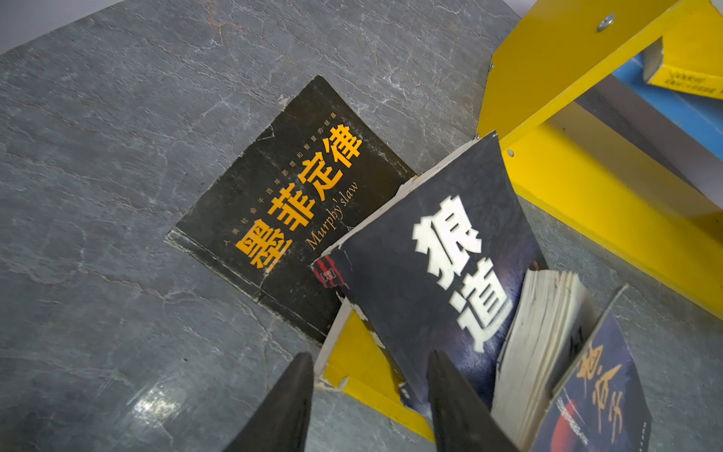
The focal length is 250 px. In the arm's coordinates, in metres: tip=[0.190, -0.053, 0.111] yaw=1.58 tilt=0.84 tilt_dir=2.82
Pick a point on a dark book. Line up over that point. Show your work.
Dark book: pixel (317, 173)
Going straight down, the gripper lands at: (332, 350)
Error right in the image ~ -0.010 m
Error up in the image ~ 0.111 m
Image right, in the arm's axes = (cos(yaw), sin(yaw)) = (cos(1.58), sin(1.58)) = (-0.009, 1.000)
Image up, in the arm's axes = (-sin(yaw), cos(yaw)) = (-1.000, -0.009)
Move = error right * image right + error up * image up = -0.010 * (-0.009, 1.000) + 0.111 * (-1.000, -0.009) = (-0.111, -0.011) m
Goal = tip + move = (0.190, -0.053) + (-0.111, -0.011) = (0.079, -0.064) m
Distance to move = sqrt((-0.111)**2 + (-0.011)**2) = 0.112 m
Lined up already (within 0.02 m)? 0.112 >= 0.02, so no
